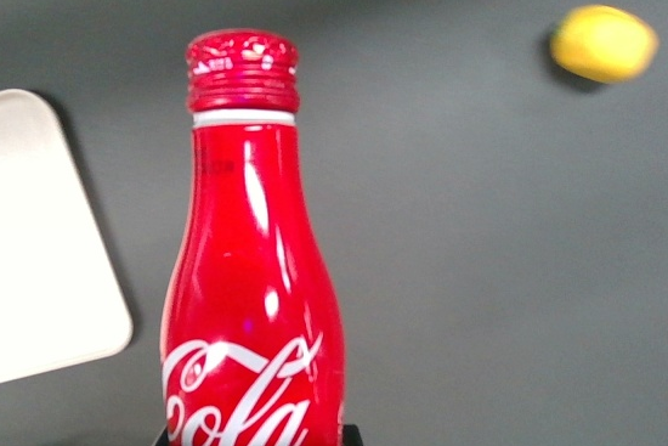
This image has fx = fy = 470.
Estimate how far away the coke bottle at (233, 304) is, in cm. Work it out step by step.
Real size ≈ 4.2 cm
Opposite edges: (165, 304), (337, 304)
Apparent size = 337 - 165 = 172 px
Distance from the camera = focal length × real size / apparent size = 470 × 4.2 / 172 = 11.5 cm
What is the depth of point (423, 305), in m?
0.495
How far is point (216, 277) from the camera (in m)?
0.106
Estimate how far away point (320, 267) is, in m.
0.115
